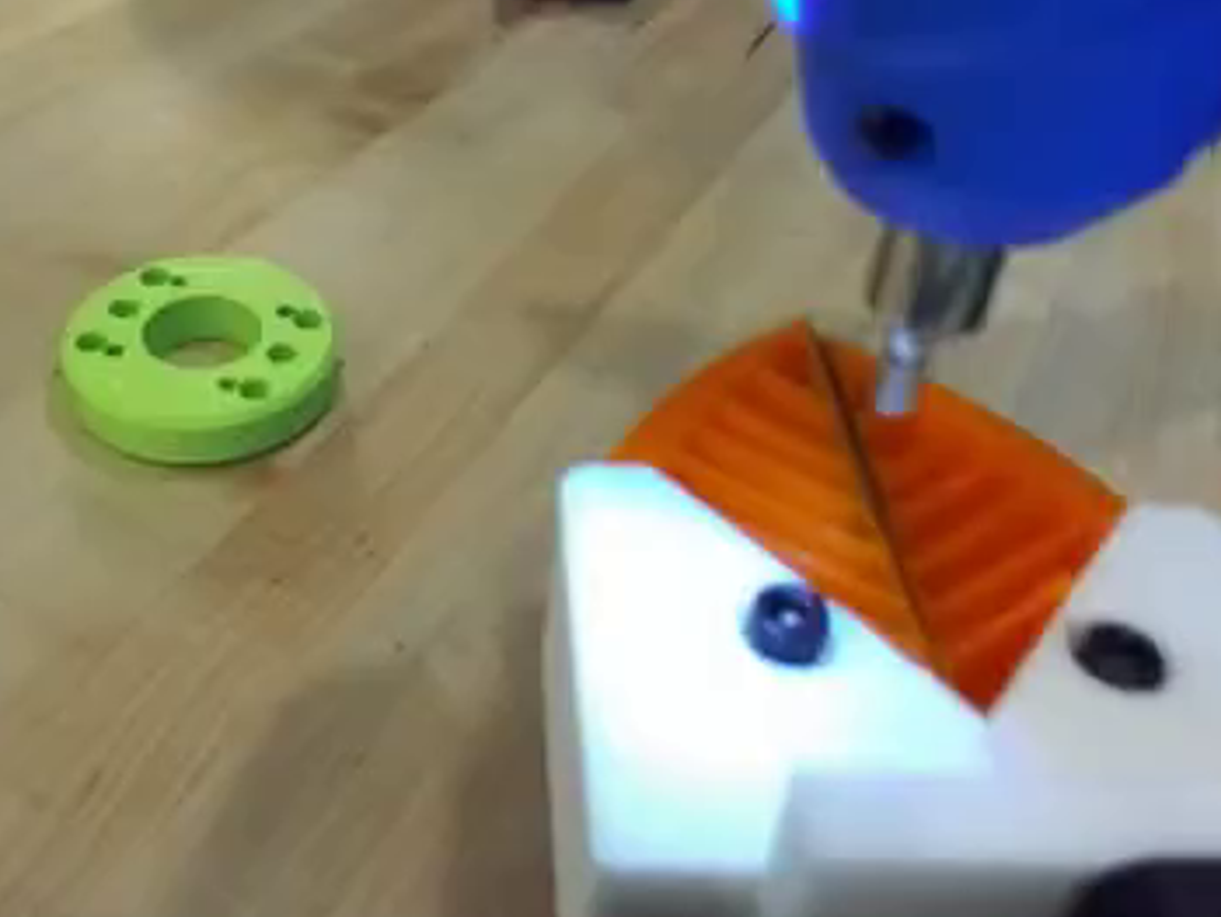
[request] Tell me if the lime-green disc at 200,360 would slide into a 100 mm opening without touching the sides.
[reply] Yes
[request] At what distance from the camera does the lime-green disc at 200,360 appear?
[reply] About 430 mm
